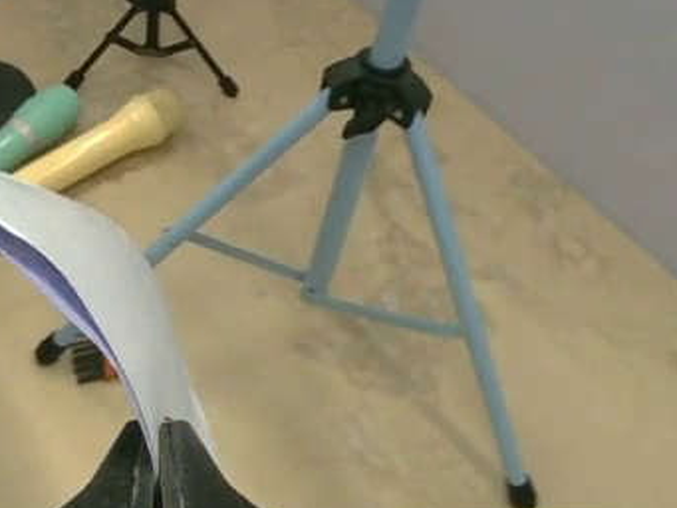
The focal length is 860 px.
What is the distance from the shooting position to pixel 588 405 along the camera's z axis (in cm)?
72.0

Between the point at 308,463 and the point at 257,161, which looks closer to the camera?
the point at 257,161

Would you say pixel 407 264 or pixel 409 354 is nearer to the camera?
pixel 409 354

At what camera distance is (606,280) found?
0.81 meters

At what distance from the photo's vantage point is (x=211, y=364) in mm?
669

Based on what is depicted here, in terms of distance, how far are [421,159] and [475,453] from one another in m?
0.25

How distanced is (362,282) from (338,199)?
0.543 ft

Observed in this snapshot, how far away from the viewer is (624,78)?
2.586 ft

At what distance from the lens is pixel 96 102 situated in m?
0.82

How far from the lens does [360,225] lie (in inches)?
31.15

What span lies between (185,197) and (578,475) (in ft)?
1.27

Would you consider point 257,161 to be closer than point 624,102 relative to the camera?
Yes

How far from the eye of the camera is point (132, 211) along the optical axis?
745 millimetres

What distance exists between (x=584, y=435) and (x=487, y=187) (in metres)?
0.25

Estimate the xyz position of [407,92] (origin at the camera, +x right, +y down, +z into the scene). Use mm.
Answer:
(37, -92, 502)

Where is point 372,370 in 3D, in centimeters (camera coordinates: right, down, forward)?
(2.3, 9.1, 69.7)

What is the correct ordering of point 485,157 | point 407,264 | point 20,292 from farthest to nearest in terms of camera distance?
point 485,157 > point 407,264 > point 20,292

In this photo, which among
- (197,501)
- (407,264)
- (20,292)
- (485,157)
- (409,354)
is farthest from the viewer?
(485,157)

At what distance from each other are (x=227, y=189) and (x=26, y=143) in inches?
10.97

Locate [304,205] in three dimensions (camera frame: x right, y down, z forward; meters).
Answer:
(-0.033, -0.044, 0.790)

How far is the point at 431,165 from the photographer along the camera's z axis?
531 mm

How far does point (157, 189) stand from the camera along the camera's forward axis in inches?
30.16

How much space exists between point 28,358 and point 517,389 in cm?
38.2
